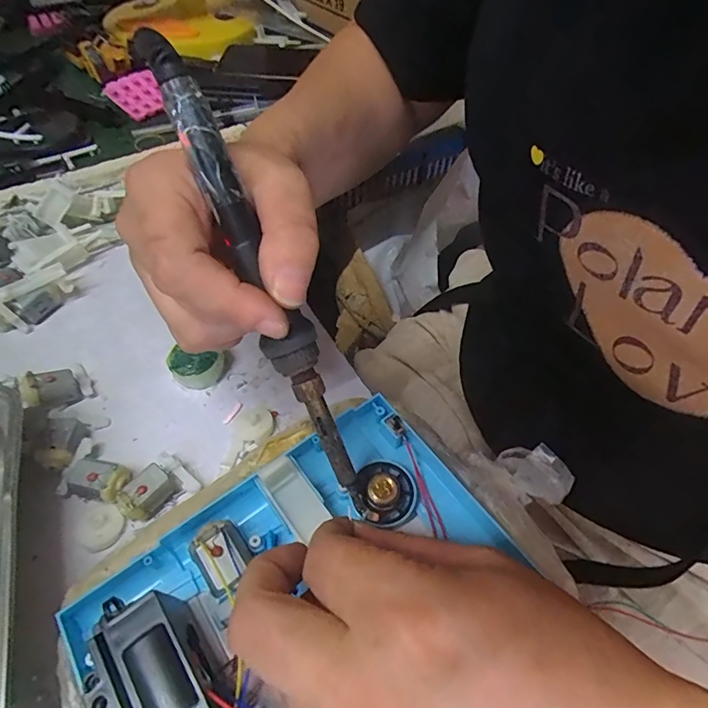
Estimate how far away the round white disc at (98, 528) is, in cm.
23.7
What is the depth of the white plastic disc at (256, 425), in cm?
27.4
